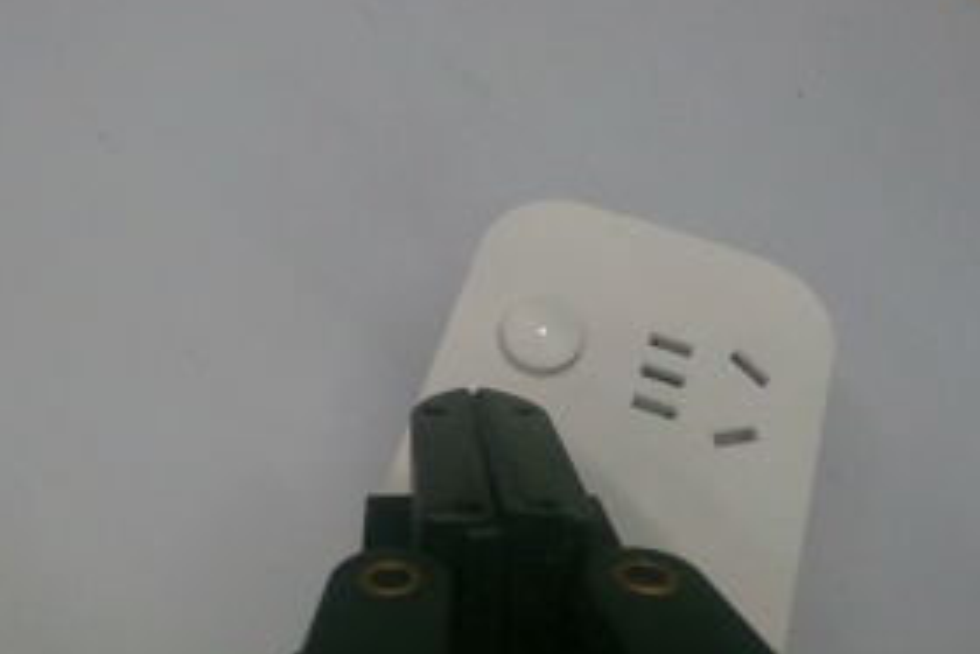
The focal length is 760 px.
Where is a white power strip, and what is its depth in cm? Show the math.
Position in the image: (642, 327)
Edges: (481, 250), (811, 480)
Apparent size = √((811 − 481)² + (480 − 250)²) = 402 px
Physical size ≈ 6.9 cm
Depth = focal length × physical size / apparent size = 760 × 6.9 / 402 = 13.0 cm
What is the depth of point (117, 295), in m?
0.173
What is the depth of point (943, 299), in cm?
17.7
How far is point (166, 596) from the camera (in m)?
0.147
